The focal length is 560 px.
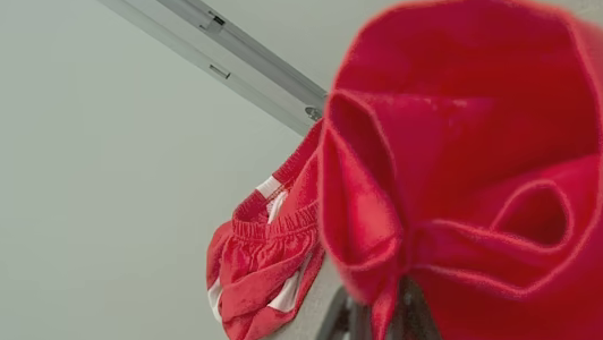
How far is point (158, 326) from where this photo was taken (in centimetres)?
88.9

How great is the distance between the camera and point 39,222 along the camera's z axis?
852 millimetres

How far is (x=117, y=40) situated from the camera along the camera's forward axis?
97.6 cm

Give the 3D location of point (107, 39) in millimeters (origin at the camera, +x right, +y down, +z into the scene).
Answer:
(-309, -205, 967)

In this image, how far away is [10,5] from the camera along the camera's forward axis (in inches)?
35.89

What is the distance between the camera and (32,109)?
0.885 meters

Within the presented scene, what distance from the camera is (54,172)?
34.54 inches

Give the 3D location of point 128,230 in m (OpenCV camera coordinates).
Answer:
(-0.271, 0.098, 0.906)

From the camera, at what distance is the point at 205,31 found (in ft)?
3.514

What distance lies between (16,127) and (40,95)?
6.1 centimetres

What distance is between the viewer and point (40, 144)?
0.879 m

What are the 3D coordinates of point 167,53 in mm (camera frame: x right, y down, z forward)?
(-225, -192, 1012)

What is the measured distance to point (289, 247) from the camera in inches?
17.64
